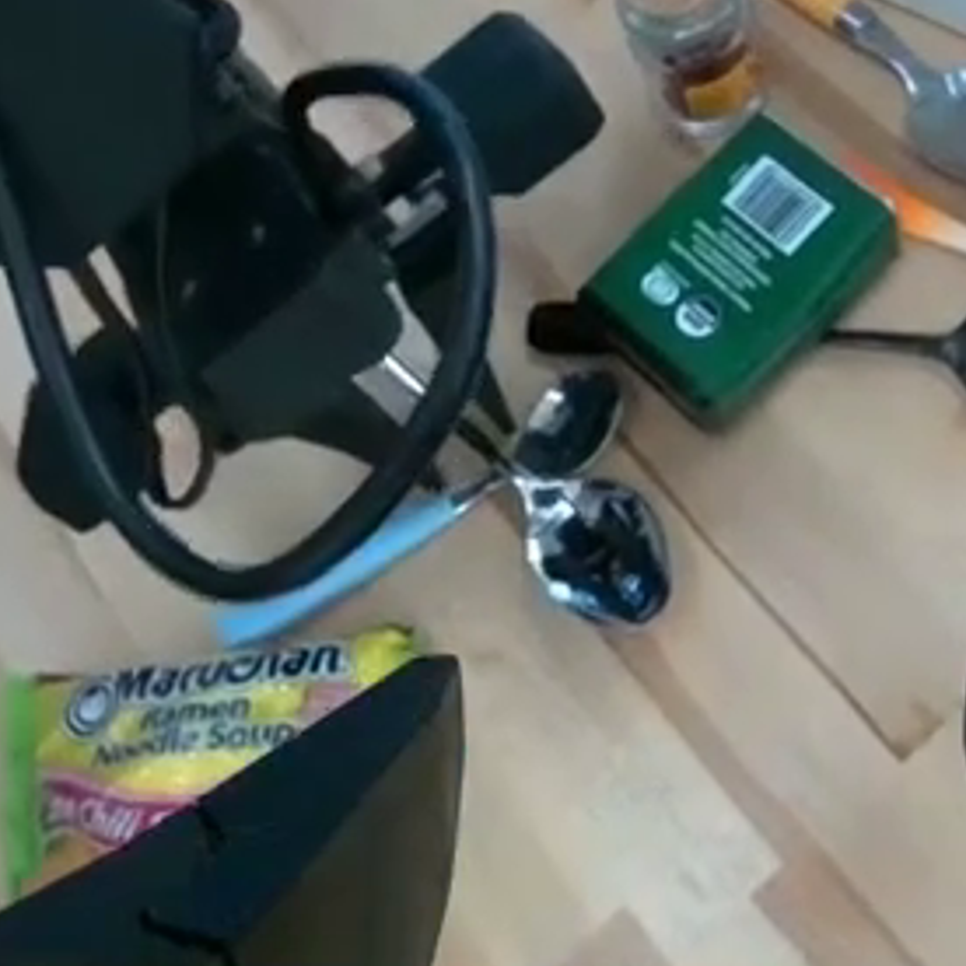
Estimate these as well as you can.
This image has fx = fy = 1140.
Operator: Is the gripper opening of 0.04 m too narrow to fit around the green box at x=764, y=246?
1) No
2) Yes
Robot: 2
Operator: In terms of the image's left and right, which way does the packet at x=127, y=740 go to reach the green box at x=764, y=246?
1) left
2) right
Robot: 2
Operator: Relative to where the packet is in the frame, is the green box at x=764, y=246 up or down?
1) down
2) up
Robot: 2
